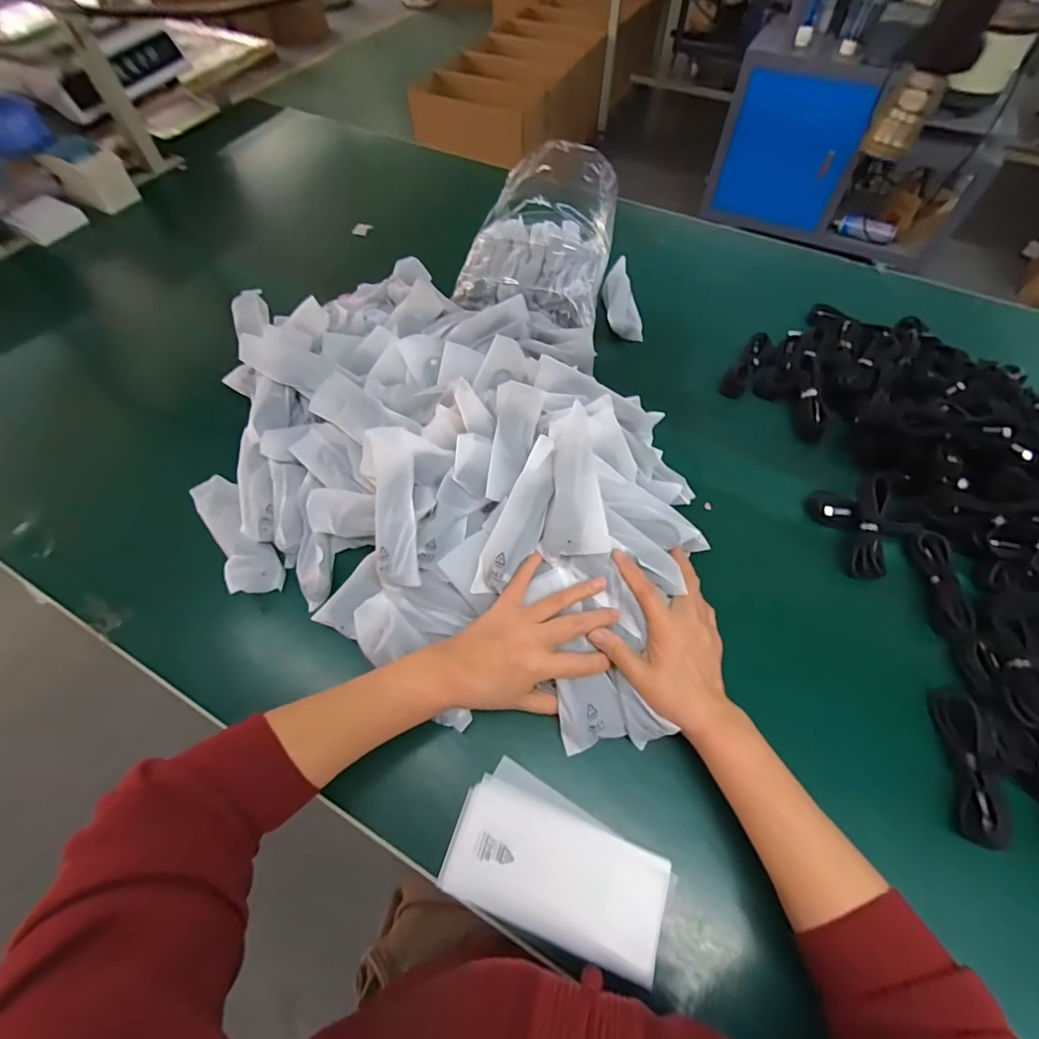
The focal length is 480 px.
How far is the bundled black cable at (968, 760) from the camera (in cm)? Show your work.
Opposite edges: (955, 692), (990, 849)
Actual size ≈ 13.5 cm
Size in pixels = sqrt((990 - 955)^2 + (849 - 692)^2) = 161 px
Depth = focal length * actual size / size in pixels = 480 * 13.5 / 161 = 40.2 cm
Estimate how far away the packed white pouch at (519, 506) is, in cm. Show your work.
Opposite edges: (550, 437), (482, 593)
Actual size ≈ 15.3 cm
Size in pixels = sqrt((550 - 482)^2 + (593 - 437)^2) = 170 px
Depth = focal length * actual size / size in pixels = 480 * 15.3 / 170 = 43.2 cm
